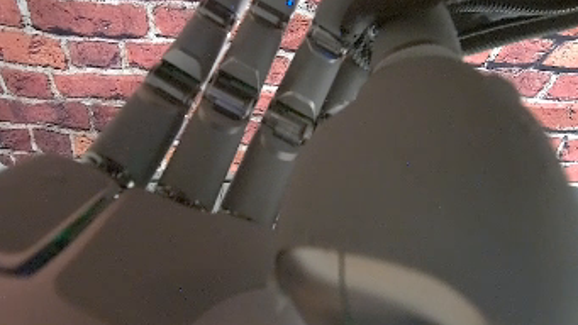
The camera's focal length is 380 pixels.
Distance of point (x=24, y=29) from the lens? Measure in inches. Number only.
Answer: 22.8
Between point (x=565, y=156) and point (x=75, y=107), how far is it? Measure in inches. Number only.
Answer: 40.7
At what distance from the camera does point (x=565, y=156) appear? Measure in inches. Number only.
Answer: 34.0
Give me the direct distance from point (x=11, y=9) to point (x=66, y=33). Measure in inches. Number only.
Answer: 3.4
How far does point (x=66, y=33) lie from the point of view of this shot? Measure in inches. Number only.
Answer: 23.0
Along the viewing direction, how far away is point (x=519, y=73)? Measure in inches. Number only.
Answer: 27.1
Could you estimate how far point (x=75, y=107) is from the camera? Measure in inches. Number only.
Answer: 27.4
